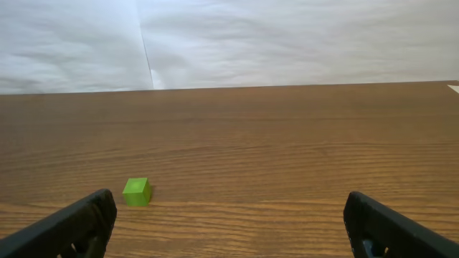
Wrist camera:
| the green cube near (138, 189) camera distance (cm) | 30.9 |
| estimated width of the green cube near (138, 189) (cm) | 3.5 |
